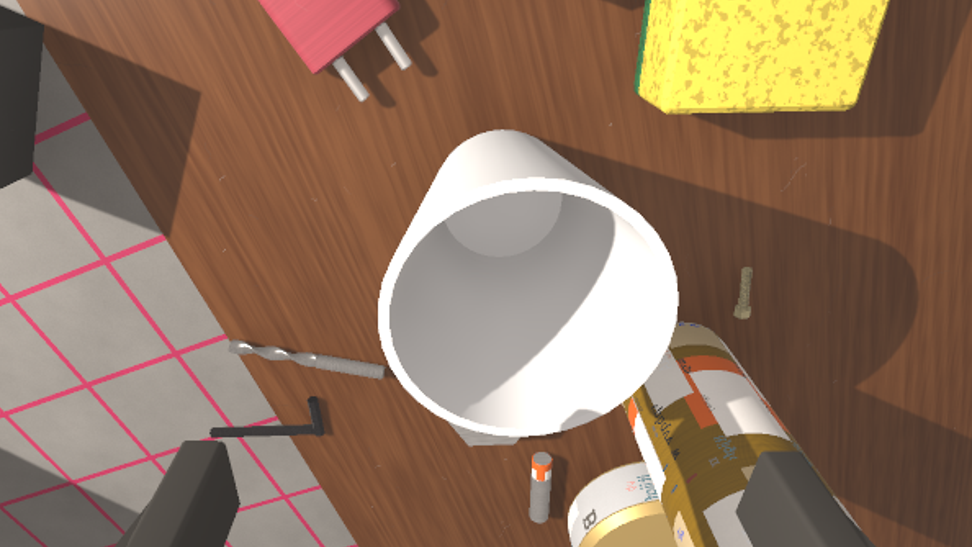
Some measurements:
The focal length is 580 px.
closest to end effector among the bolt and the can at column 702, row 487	The can
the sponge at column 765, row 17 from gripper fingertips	159 millimeters
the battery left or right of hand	Right
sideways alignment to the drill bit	73 millimeters left
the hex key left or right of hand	Left
